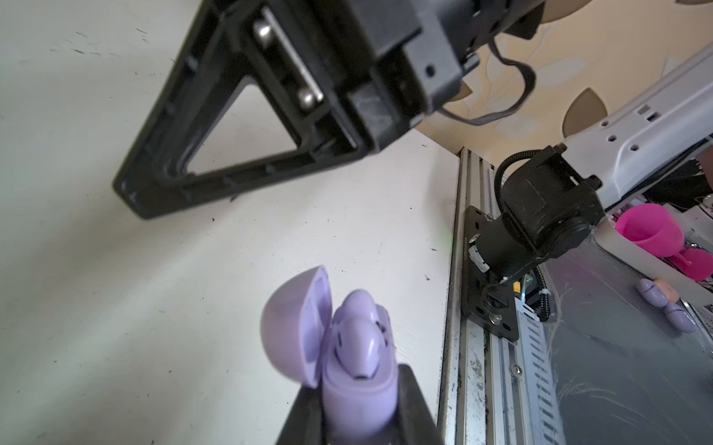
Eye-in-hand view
Operator: Of the two, the point at (583, 382) and the lilac charging case at pixel (353, 400), which is closest to the camera?
Robot: The lilac charging case at pixel (353, 400).
Operator: Of the two, the point at (340, 442) and the point at (22, 19), which is closest to the camera?
Robot: The point at (340, 442).
Operator: Of the two, the point at (692, 233) and the point at (266, 165), which is closest to the camera?
Robot: The point at (266, 165).
Operator: Of the two, the point at (399, 13) and the point at (23, 349), which is closest to the camera?
Robot: The point at (399, 13).
Operator: Calculate the distance from the point at (23, 349) to the lilac charging case at pixel (353, 400). Give it in cm.
Robot: 20.9 centimeters.
Operator: Estimate the real-world distance between the point at (692, 233) and the point at (340, 442). Give it in cm.
Robot: 132.1 centimeters.
